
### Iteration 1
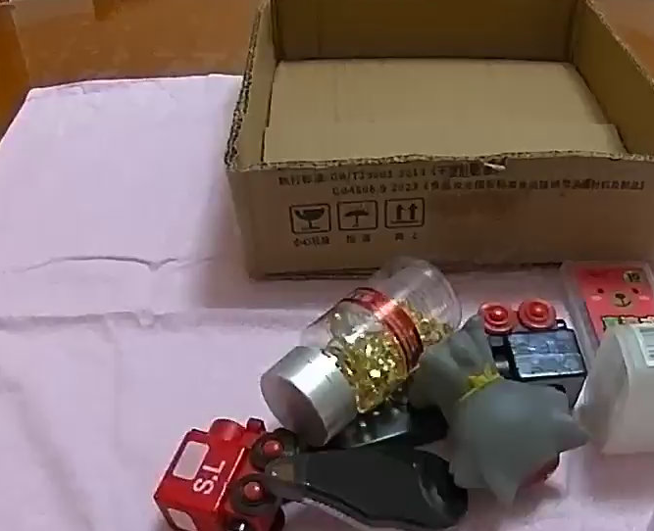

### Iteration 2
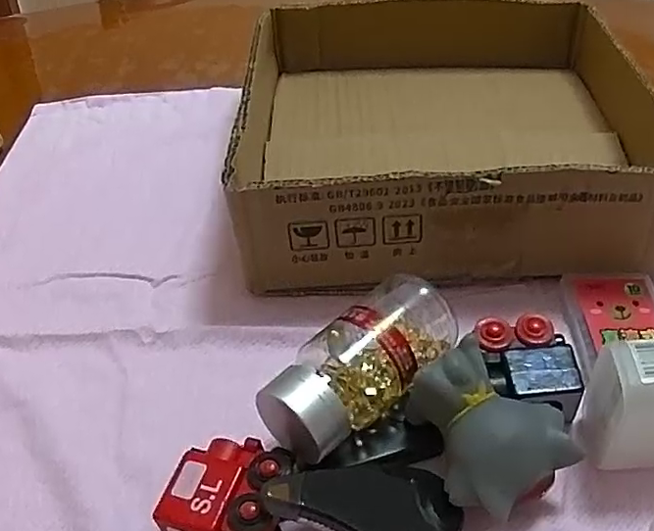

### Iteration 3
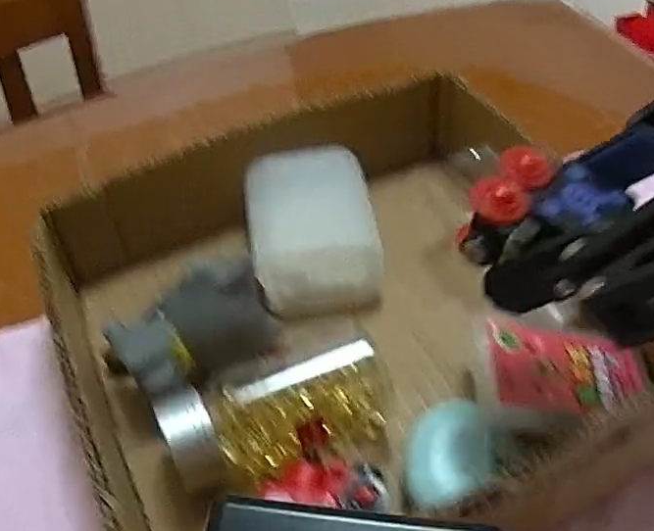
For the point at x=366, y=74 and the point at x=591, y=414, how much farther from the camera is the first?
By about 11.4 in.
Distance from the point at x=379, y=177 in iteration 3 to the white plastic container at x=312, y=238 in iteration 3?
Around 4.6 in.
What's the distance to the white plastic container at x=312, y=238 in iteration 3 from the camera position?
Around 13.9 in.
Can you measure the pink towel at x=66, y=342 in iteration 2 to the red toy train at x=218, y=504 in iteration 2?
About 6.3 in apart.
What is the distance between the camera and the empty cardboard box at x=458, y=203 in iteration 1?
Depth: 14.6 in.
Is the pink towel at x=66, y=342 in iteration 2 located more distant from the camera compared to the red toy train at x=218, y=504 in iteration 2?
yes
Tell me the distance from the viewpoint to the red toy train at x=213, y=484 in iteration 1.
It's roughly 11.1 in from the lens.
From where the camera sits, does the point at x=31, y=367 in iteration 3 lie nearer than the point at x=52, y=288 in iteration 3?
no
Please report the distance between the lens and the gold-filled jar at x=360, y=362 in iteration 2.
Close to 12.0 in.
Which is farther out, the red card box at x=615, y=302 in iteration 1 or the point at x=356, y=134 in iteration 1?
The point at x=356, y=134 in iteration 1.
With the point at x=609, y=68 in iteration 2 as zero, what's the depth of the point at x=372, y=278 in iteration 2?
Estimated -3.4 in.
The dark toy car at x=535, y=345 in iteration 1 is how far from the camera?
13.0 in or so.
